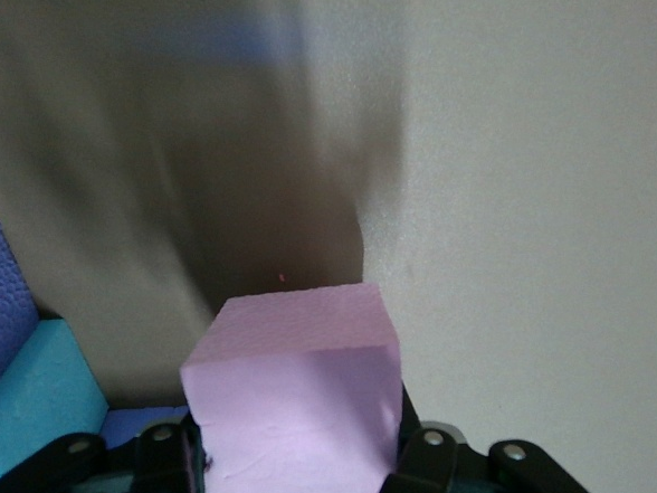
In camera coordinates, the surface at (492, 149) has a depth of 162 mm.
From the look of it, the surface at (196, 249) is 174 mm from the camera.
The surface at (306, 329) appears at a camera distance of 128 mm.
